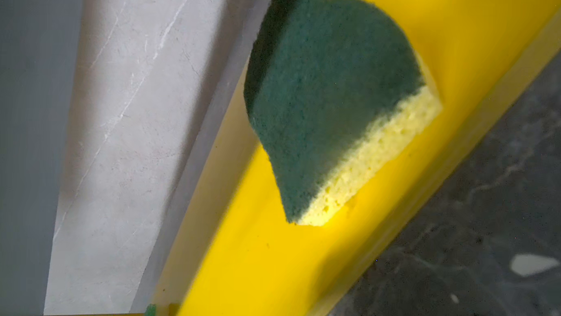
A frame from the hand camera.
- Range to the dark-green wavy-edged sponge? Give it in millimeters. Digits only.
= 94
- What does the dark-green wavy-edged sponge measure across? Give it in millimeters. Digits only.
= 69
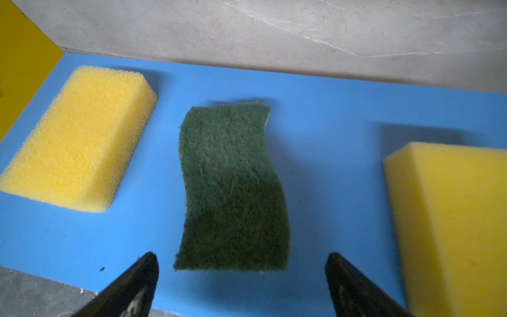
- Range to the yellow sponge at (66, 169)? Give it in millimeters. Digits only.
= 128
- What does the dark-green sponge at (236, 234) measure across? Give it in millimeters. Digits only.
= 65
